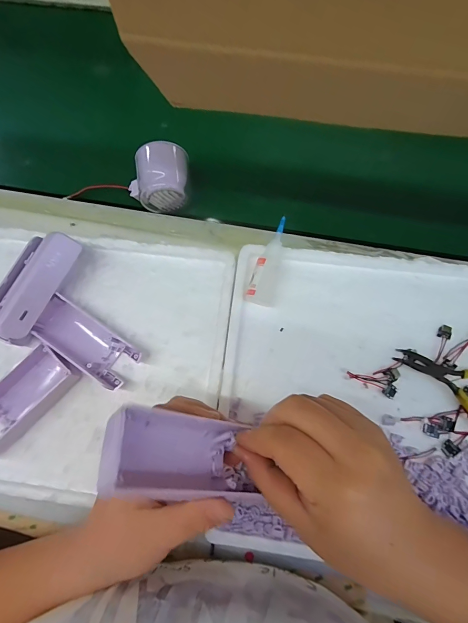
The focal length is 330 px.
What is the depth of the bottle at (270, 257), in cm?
33.1
